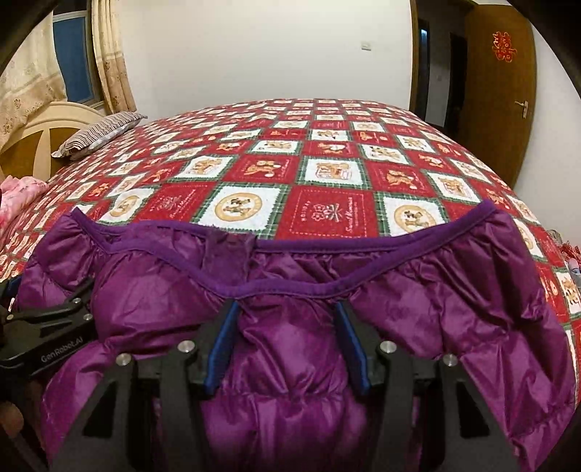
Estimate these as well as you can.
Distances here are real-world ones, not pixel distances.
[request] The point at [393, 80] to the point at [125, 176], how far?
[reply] 208.7 cm
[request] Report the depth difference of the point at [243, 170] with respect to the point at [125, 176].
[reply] -8.5 cm
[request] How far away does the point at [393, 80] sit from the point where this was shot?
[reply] 135.3 cm
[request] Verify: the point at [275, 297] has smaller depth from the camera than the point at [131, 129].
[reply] Yes
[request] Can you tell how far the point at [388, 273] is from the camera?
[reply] 12.3 cm
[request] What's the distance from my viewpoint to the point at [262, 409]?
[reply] 7.3 cm
